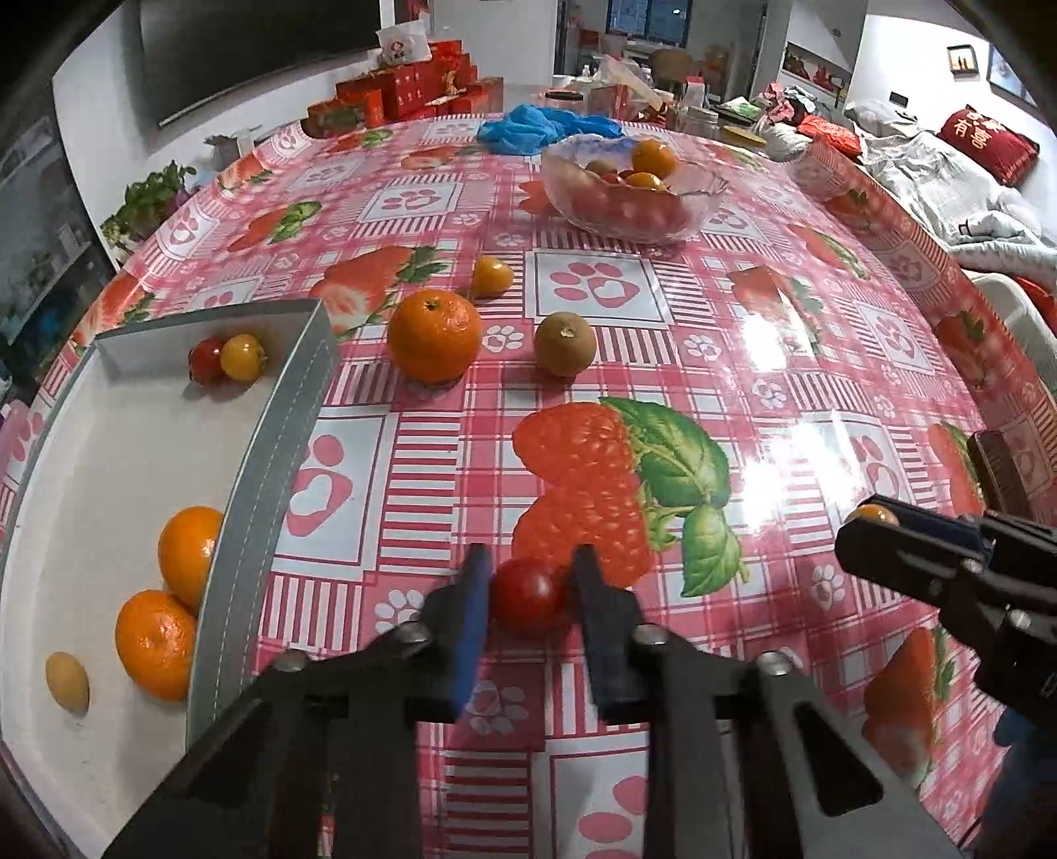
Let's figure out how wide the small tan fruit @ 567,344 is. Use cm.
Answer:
It's about 2.5 cm across.
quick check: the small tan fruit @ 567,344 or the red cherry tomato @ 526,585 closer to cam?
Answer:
The red cherry tomato, I think.
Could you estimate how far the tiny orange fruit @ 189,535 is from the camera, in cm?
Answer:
Approximately 9.4 cm.
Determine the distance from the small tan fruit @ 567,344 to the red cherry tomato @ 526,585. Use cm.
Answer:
Somewhere around 9.2 cm.
